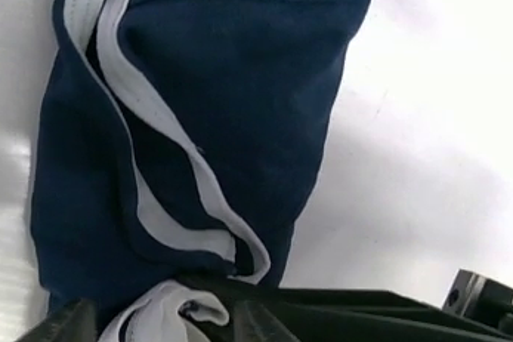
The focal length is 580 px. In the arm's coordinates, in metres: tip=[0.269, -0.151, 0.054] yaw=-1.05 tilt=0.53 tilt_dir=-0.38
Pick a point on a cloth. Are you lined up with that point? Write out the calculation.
Cloth: at (213, 2)
Going straight down, the gripper lands at: (119, 246)
Error right in the picture ≈ 0.029 m
Error up in the picture ≈ 0.068 m
Picture right, in the arm's axes = (cos(yaw), sin(yaw)) = (cos(-1.05), sin(-1.05)) = (0.498, -0.867)
Picture up, in the arm's axes = (-sin(yaw), cos(yaw)) = (0.867, 0.498)
Move = error right × picture right + error up × picture up = 0.029 × (0.498, -0.867) + 0.068 × (0.867, 0.498) = (0.073, 0.009) m
New position = tip + move = (0.269, -0.151) + (0.073, 0.009) = (0.342, -0.142) m
Distance to move = √(0.073² + 0.009²) = 0.074 m
Lined up (within 0.02 m)? 0.074 ≥ 0.02, so no
